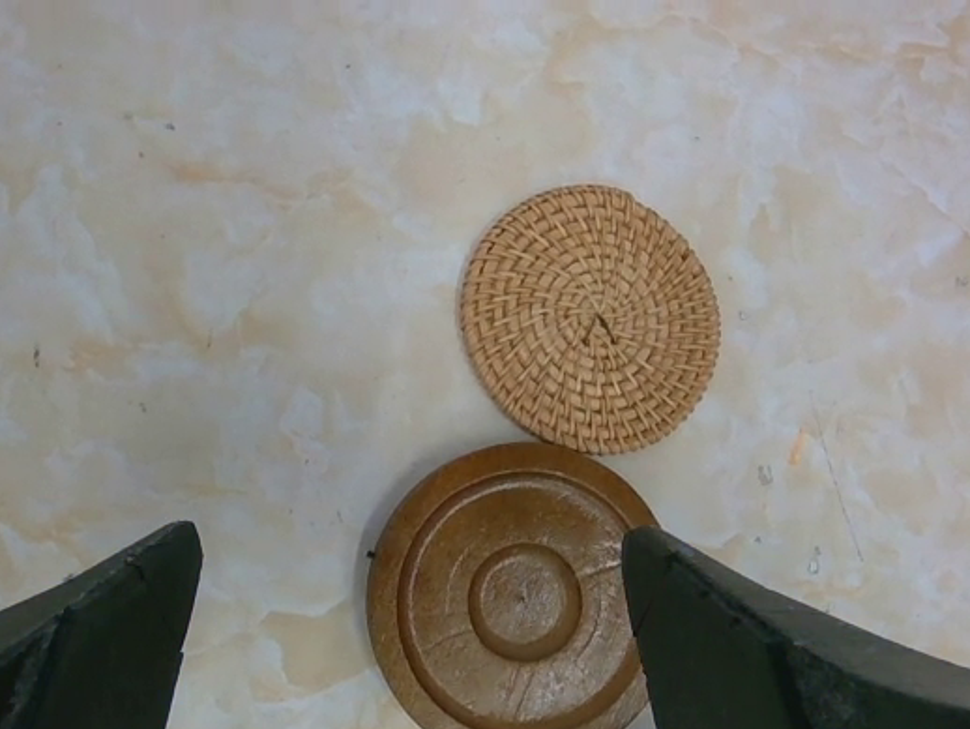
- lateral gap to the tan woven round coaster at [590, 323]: right by 64 millimetres
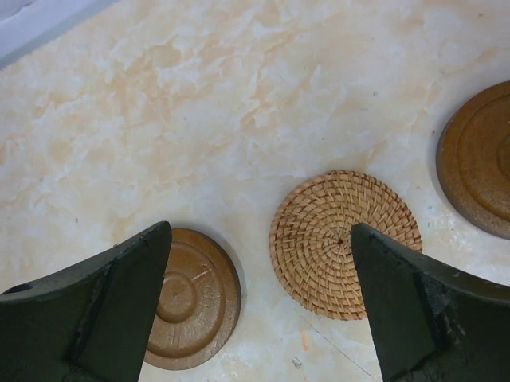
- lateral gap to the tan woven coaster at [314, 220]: right by 40 millimetres
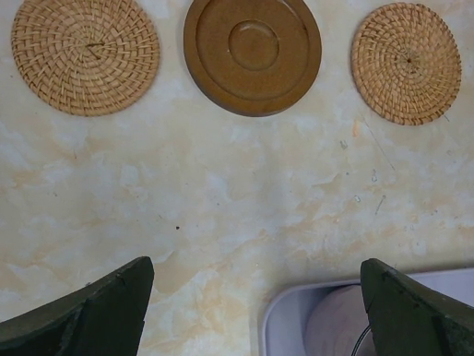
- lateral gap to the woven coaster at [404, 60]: right by 126 millimetres
